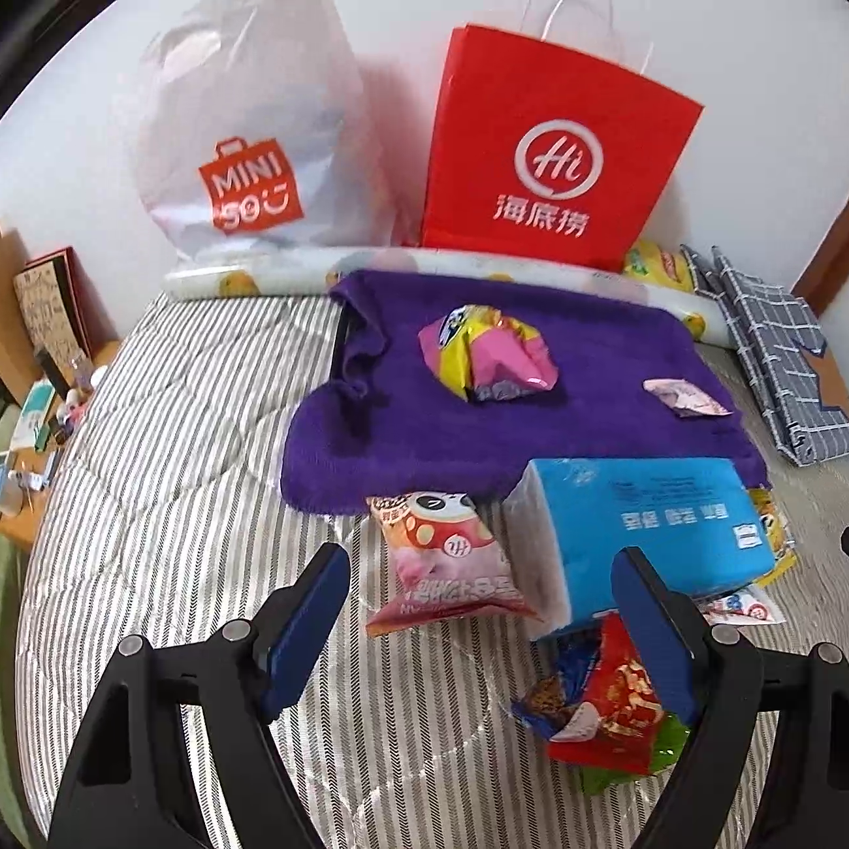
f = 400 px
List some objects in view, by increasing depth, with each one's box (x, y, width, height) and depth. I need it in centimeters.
red snack bag: [547, 613, 118, 162]; 12.5 cm
green snack wrapper: [581, 714, 109, 81]; 13.3 cm
red snack bag: [366, 492, 170, 145]; 16.6 cm
blue snack wrapper: [511, 632, 89, 109]; 16.8 cm
small white packet: [699, 583, 87, 43]; 19.0 cm
blue box: [503, 458, 272, 181]; 19.8 cm
yellow snack bag: [747, 489, 50, 97]; 21.3 cm
purple towel: [281, 270, 486, 244]; 26.3 cm
red paper bag: [422, 25, 280, 246]; 29.5 cm
small white packet: [643, 379, 88, 39]; 31.5 cm
yellow snack bag: [624, 240, 70, 53]; 44.5 cm

